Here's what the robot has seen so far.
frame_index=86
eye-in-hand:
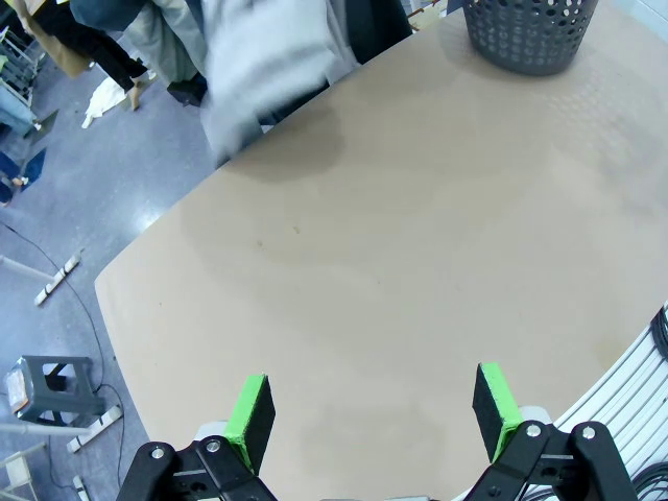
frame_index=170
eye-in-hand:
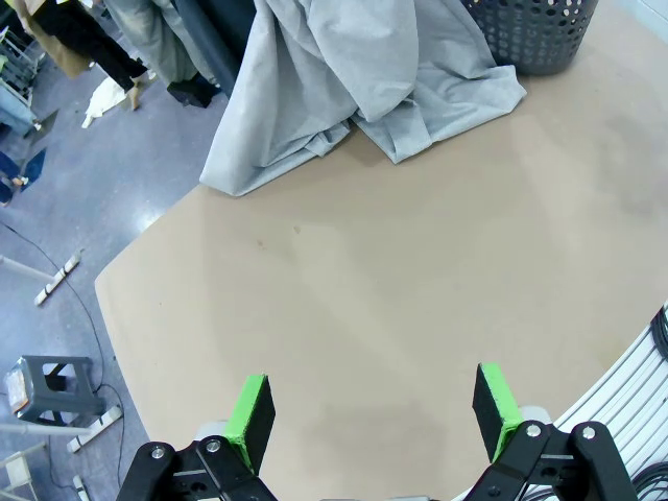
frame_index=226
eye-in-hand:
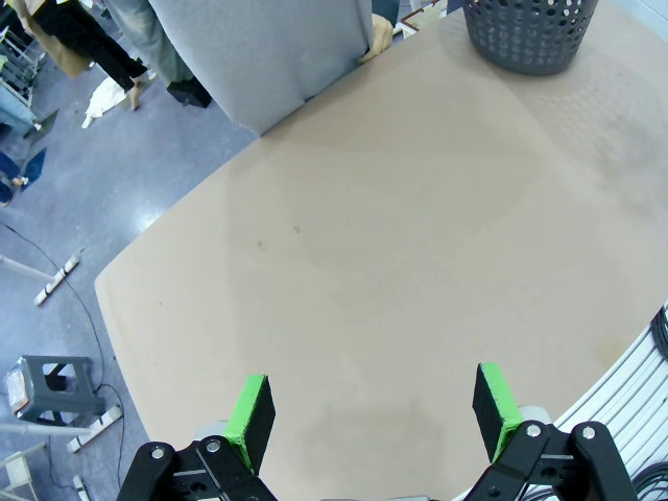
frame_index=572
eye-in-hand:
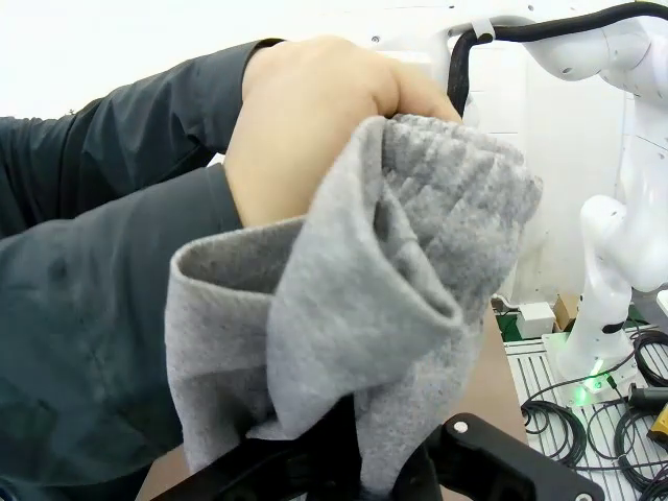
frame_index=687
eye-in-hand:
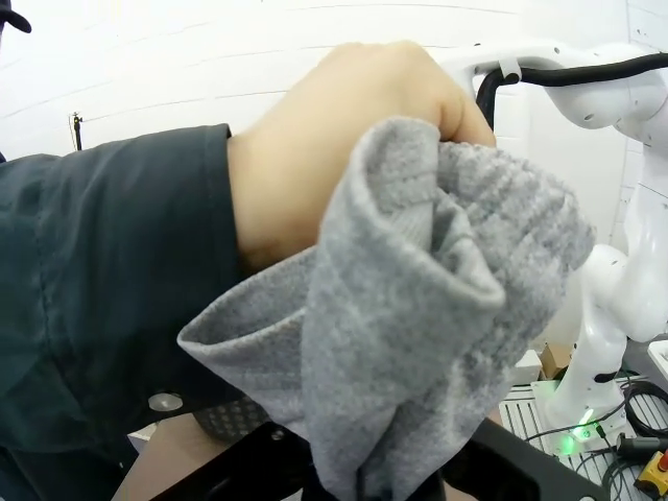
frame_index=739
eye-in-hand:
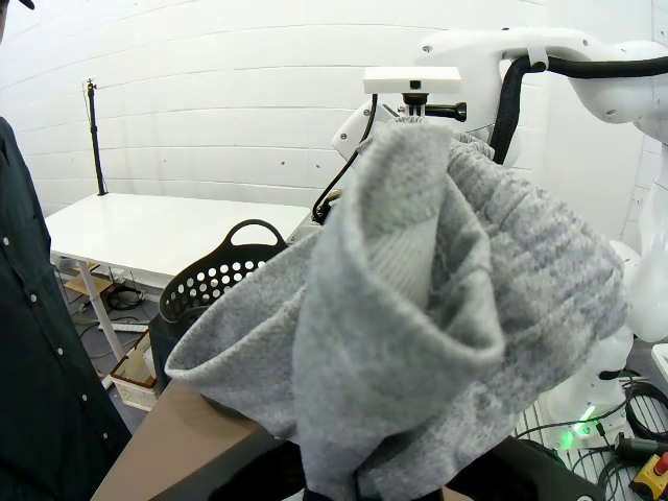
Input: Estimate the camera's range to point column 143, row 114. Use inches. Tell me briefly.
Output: About 68.0 inches.
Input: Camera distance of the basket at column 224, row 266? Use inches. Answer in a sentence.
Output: I'd say 25.0 inches.
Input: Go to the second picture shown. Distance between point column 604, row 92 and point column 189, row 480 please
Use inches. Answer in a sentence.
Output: It comes to 27.0 inches.
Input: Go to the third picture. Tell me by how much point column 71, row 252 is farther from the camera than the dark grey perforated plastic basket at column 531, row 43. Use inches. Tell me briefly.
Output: Around 57.0 inches deeper.
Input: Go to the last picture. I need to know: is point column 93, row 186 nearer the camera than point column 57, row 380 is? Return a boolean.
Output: False
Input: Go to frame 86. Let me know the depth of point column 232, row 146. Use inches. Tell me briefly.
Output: Looks like 22.3 inches.
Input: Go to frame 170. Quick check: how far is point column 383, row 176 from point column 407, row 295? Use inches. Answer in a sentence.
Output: That's roughly 6.6 inches.
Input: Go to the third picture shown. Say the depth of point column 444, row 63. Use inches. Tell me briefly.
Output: Roughly 21.4 inches from the viewpoint.
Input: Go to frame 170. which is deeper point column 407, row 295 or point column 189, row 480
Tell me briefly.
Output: point column 407, row 295
